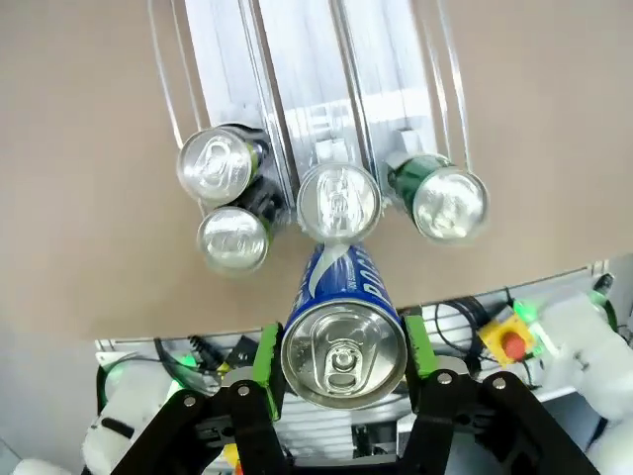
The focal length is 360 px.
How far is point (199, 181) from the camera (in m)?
0.236
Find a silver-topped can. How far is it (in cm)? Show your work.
Position in the image: (338, 203)
Endpoints: (297, 203), (380, 203)
Apparent size = 380 - 297 = 83 px
Actual size ≈ 5.0 cm
Distance from the camera = focal length · actual size / apparent size = 360 · 5.0 / 83 = 21.7 cm
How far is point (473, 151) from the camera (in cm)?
33.9
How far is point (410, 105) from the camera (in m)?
0.318
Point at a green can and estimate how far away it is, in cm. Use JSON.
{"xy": [447, 201], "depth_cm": 21.7}
